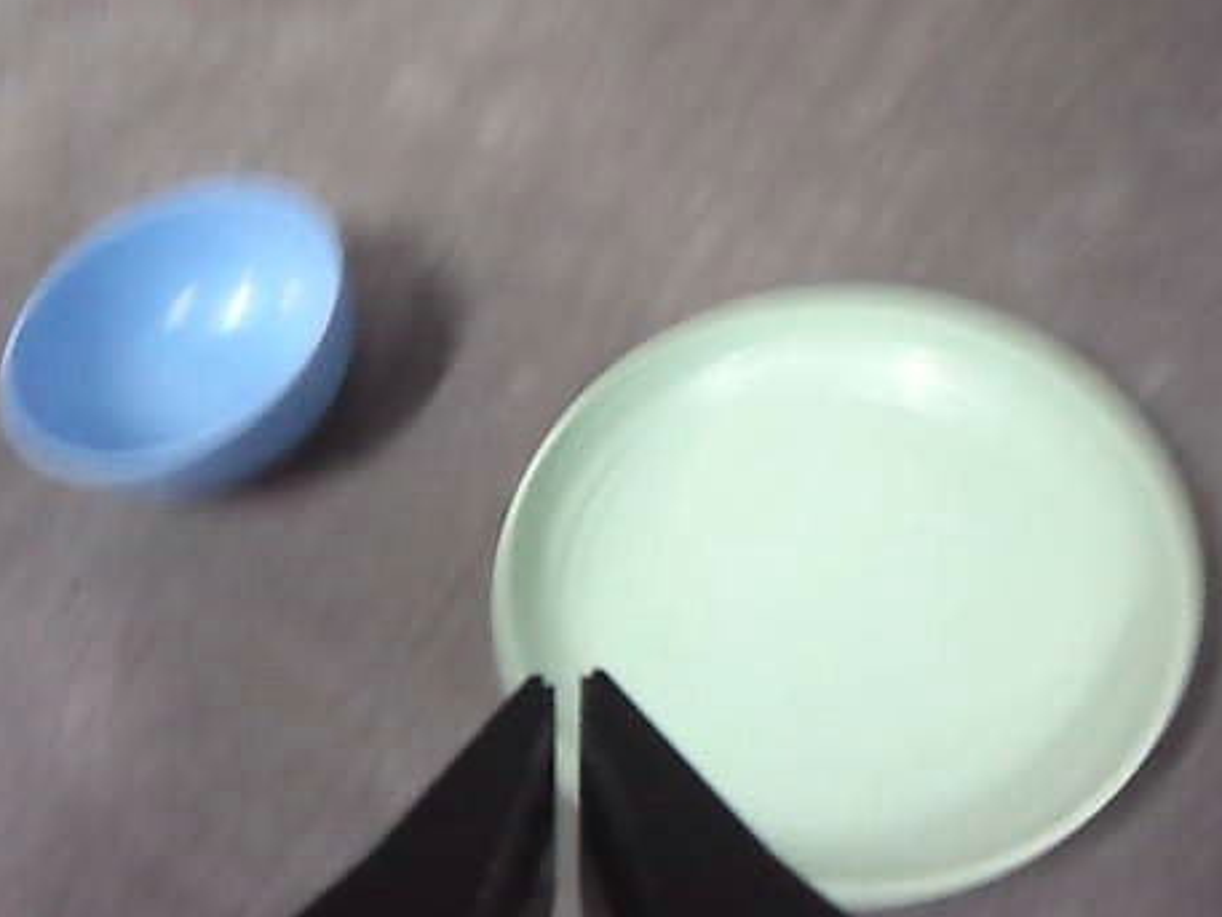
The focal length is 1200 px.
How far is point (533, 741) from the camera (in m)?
0.105
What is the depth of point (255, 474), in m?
0.466
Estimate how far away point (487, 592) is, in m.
0.410
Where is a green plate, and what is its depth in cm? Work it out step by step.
Position in the image: (857, 528)
Edge pixels: (542, 451), (1169, 711)
Apparent span = sqrt((1169 - 542)^2 + (711 - 451)^2) = 679 px
Physical span: about 19.8 cm
Distance from the camera = focal length * physical span / apparent span = 1200 * 19.8 / 679 = 35.0 cm
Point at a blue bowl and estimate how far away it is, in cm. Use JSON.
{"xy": [180, 348], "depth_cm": 50.6}
